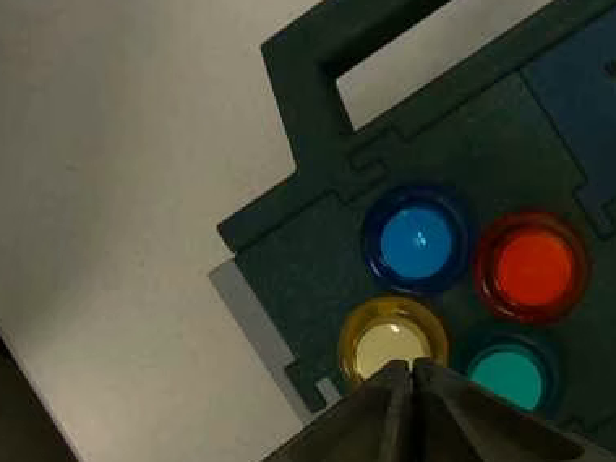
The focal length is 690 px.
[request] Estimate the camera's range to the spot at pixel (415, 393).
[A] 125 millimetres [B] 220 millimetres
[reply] A
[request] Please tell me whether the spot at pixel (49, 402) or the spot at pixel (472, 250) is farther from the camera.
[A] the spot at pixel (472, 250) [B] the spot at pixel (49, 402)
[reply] B
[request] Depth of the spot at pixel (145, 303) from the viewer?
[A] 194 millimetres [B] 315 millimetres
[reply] B
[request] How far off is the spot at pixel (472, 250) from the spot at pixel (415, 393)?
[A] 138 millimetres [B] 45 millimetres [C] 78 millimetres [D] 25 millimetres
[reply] C
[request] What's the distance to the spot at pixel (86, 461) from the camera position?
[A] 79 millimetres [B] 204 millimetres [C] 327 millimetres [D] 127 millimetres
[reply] C
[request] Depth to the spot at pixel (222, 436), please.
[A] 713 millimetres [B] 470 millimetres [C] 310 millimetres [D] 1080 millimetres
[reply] C
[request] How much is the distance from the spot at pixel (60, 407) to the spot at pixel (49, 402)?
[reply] 6 millimetres.
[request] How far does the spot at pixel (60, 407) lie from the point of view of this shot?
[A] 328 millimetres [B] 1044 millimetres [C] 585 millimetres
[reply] A
